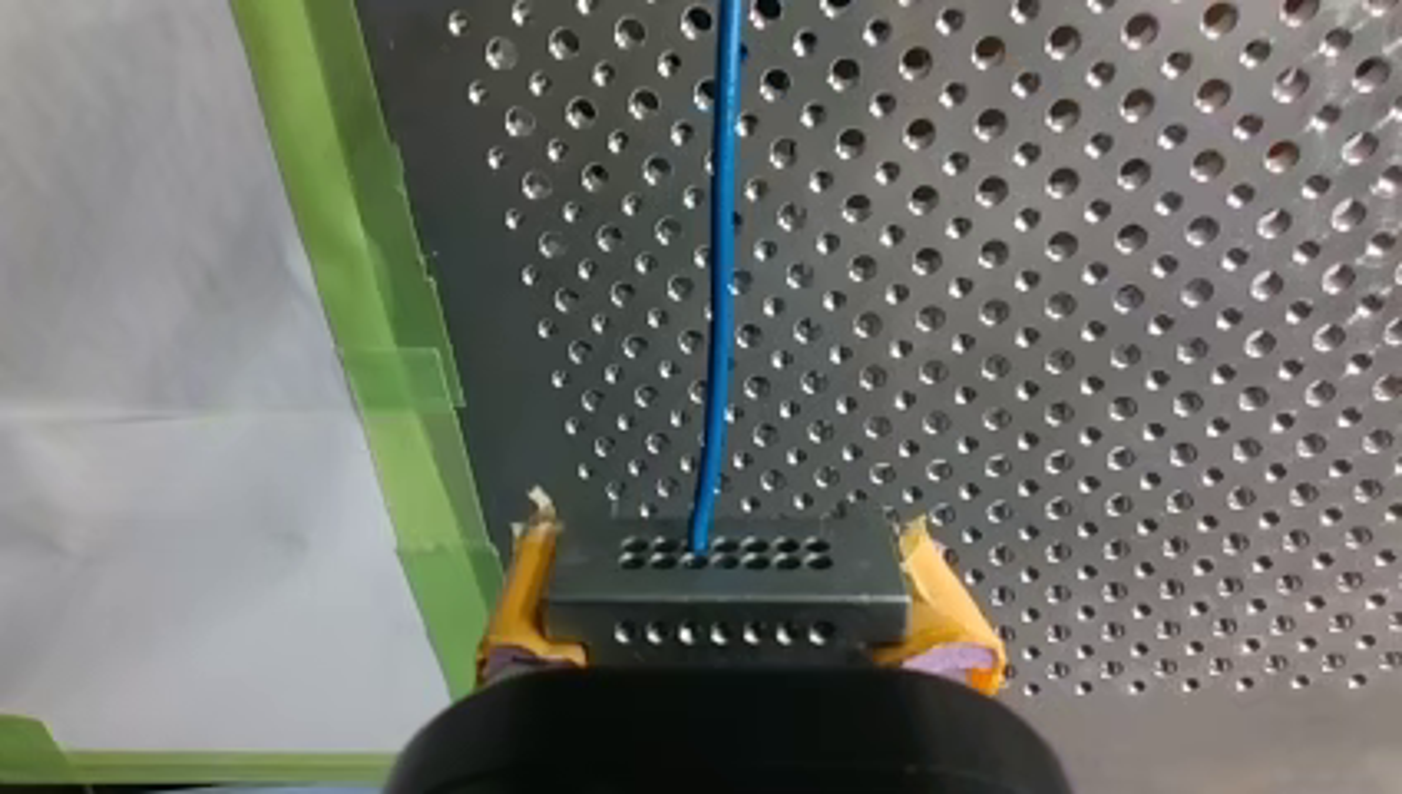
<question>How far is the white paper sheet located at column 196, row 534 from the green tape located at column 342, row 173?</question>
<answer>0.195 metres</answer>
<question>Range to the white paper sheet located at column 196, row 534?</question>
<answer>0.431 metres</answer>
